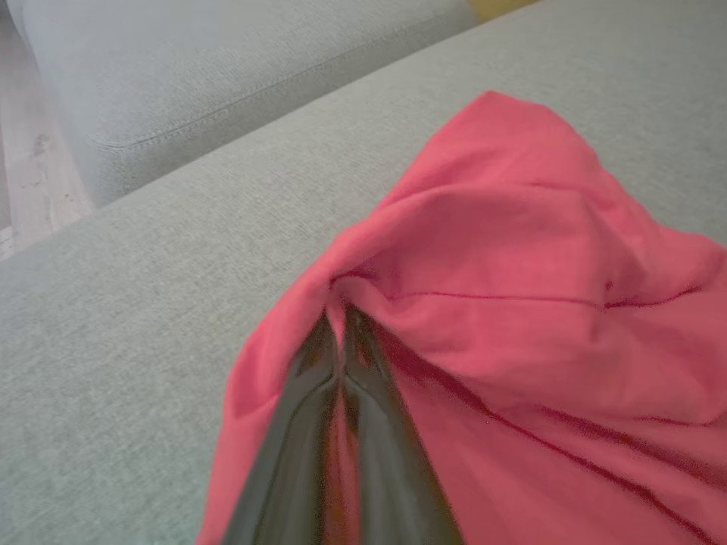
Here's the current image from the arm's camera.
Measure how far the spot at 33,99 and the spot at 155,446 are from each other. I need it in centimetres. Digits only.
177.8
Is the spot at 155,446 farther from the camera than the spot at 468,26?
no
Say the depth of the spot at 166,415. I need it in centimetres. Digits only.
12.4
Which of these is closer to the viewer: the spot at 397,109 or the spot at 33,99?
spot at 397,109
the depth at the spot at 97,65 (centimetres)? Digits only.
44.1
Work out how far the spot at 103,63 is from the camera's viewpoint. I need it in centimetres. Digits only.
43.6
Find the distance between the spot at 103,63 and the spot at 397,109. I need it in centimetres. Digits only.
41.8
